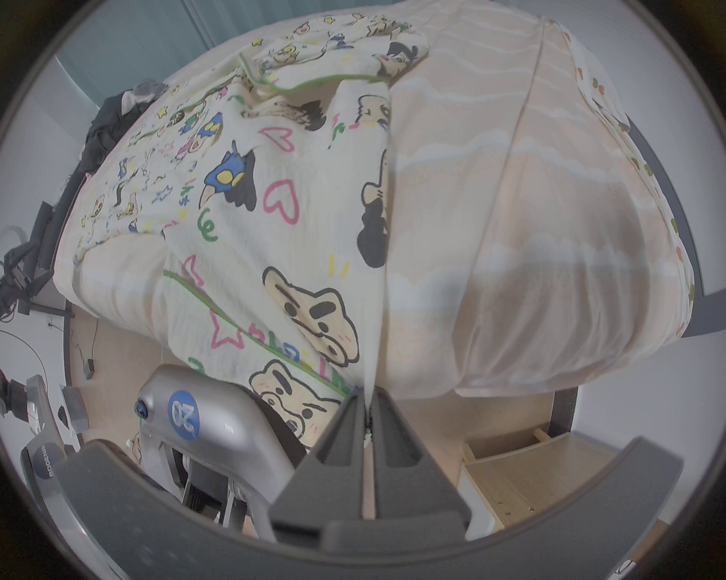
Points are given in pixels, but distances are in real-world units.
The point at x=438, y=244 lies at a distance from the point at x=513, y=247 of about 42 mm.
The z-distance from the camera to the point at x=520, y=151 is 86 mm.
The point at x=513, y=247 lies at roughly 84 mm from the camera.
Of the point at x=472, y=433 and the point at x=525, y=348, the one with the larger depth is the point at x=472, y=433.
